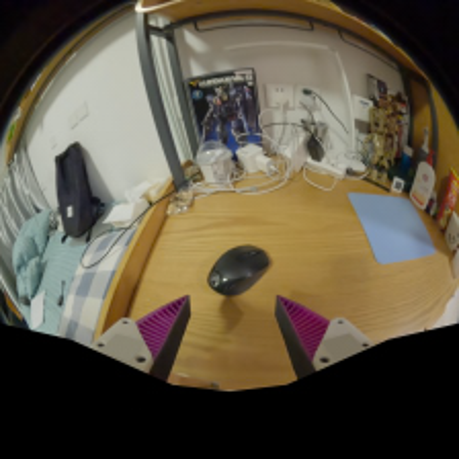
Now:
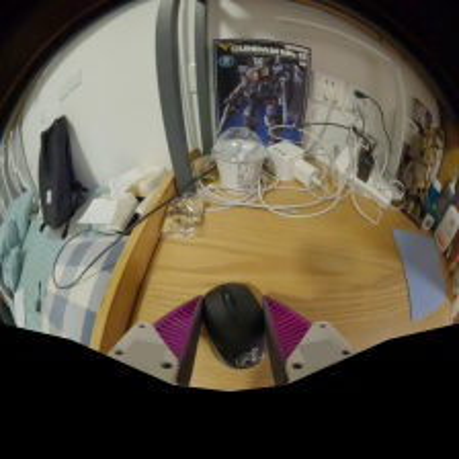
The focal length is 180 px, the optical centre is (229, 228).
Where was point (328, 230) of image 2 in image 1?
[280, 198]
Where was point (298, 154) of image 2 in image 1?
[256, 151]
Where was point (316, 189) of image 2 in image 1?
[275, 174]
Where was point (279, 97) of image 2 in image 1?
[238, 113]
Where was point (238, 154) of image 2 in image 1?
[211, 158]
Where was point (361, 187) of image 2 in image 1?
[317, 166]
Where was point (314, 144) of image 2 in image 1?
[278, 142]
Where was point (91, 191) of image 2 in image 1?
[108, 205]
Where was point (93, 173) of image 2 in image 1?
[109, 189]
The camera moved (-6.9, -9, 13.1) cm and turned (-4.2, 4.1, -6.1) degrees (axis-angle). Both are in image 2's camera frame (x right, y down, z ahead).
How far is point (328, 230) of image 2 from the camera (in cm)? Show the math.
Same point in image 1: (280, 198)
Lens distortion: too large to triangulate
Depth by eye ≈ 26.6 cm
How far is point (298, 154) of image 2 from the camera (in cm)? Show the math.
Same point in image 1: (256, 151)
Lens distortion: too large to triangulate
Depth by eye ≈ 31.5 cm
